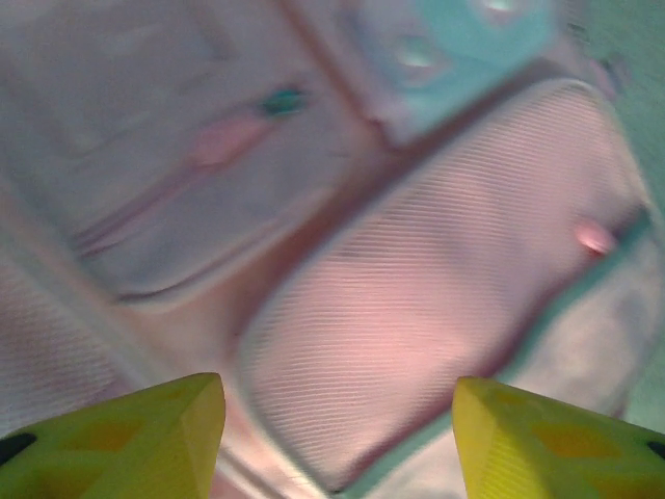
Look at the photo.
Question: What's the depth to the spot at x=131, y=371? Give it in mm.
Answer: 159 millimeters

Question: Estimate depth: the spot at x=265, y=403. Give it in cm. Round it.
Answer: 16 centimeters

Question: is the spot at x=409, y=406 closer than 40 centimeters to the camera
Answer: yep

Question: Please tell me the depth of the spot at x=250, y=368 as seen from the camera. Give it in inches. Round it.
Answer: 6 inches

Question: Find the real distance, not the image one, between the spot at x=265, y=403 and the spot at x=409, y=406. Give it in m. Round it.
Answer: 0.06 meters

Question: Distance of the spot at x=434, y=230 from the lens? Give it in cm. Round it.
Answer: 17 centimeters

